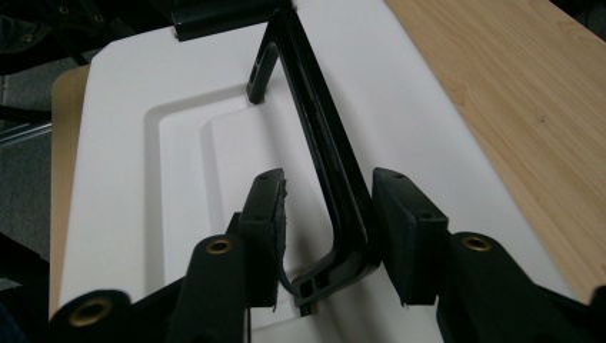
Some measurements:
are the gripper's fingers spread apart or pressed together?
they're spread apart, with a gap between them.
Can you tell how far the point at column 142, row 272 is from the camera in cm? Just the number.
11.6
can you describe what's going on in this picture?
a black two-fingered gripper is reaching toward a black handle-like bar on a white panel with a recessed area. the white panel is resting on a light wood surface, and there's dark carpet or flooring off to the left.
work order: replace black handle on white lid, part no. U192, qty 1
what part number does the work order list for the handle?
the part number listed is U192.
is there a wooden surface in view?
yes, there's a light wood surface beside the white panel.
